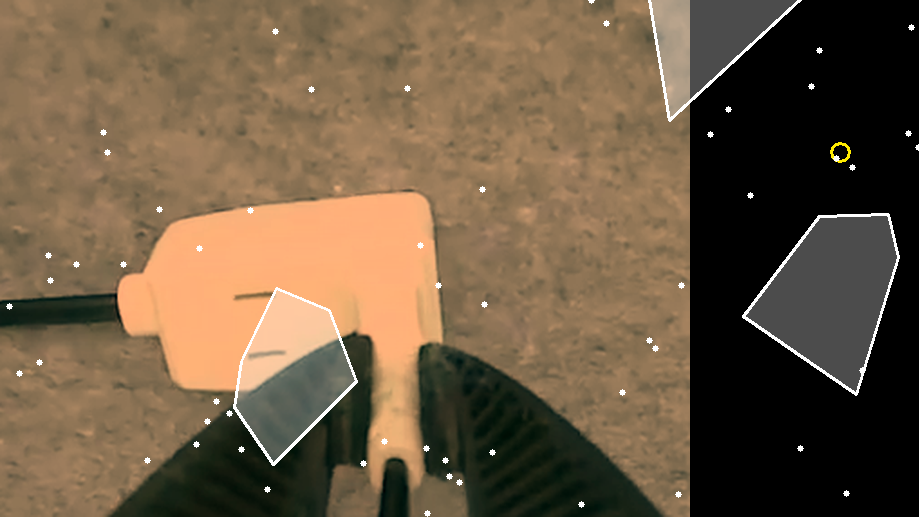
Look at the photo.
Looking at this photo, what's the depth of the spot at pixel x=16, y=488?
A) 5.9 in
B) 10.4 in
A) 5.9 in
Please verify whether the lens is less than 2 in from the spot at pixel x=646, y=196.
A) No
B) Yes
A) No
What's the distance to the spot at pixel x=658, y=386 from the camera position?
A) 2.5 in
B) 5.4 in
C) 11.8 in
B) 5.4 in
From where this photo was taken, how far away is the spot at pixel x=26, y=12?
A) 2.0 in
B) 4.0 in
B) 4.0 in
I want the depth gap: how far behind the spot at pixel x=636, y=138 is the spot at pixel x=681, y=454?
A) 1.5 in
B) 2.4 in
A) 1.5 in
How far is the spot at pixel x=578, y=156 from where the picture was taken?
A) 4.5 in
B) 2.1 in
A) 4.5 in
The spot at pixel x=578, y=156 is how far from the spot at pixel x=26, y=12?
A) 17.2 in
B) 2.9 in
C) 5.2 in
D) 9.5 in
B) 2.9 in
